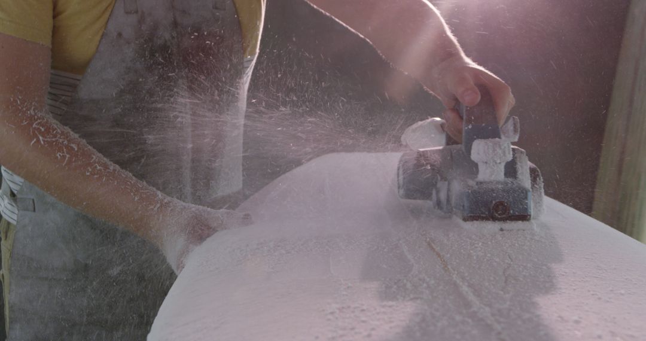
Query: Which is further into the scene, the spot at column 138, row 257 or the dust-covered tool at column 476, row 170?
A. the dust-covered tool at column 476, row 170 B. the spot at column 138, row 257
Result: B.
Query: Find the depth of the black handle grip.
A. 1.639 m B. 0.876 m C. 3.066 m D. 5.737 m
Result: B.
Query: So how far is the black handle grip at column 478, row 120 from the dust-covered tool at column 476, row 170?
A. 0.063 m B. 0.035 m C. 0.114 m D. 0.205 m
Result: A.
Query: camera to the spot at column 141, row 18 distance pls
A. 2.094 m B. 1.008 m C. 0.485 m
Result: B.
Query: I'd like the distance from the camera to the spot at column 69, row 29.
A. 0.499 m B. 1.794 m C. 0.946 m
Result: C.
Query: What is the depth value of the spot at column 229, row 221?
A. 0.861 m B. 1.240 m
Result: A.
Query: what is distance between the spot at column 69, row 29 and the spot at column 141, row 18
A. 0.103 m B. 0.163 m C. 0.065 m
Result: A.
